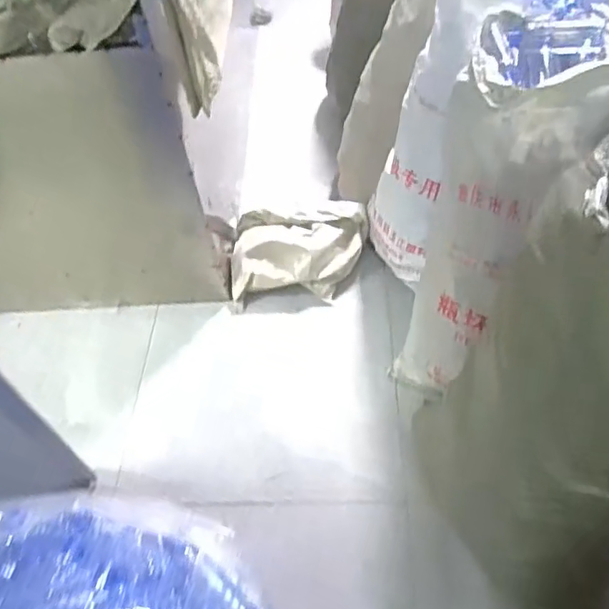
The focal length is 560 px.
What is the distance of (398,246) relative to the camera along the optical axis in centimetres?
169.0

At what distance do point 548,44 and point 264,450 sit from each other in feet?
4.023

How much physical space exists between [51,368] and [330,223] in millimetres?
1053

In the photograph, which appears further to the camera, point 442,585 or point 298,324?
point 298,324

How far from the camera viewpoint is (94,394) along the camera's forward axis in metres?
1.829

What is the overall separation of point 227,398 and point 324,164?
115.6 centimetres

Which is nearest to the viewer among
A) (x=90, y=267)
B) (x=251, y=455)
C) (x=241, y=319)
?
(x=251, y=455)

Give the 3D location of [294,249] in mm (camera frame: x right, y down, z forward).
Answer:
(-31, -177, 1810)

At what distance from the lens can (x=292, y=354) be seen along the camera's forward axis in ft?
5.842

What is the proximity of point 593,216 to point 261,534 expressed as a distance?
1067 mm

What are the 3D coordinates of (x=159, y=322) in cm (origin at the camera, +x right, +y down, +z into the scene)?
(-47.5, 5.9, 182.8)

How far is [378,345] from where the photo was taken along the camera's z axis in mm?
1751

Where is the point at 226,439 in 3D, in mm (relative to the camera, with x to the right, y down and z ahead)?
(-228, 395, 1634)

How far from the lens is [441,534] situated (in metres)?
1.348

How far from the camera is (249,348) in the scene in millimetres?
1781

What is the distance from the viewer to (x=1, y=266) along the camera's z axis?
6.358ft

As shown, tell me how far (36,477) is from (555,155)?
122.8 centimetres

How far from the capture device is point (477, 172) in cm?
117.2

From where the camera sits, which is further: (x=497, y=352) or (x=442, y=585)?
(x=442, y=585)

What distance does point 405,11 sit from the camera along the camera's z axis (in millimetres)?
1611

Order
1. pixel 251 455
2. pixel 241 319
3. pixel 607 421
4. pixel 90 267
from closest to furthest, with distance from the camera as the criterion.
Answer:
pixel 607 421 < pixel 251 455 < pixel 241 319 < pixel 90 267

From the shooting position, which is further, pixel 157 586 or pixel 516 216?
pixel 516 216

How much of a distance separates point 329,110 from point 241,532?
1.671 m
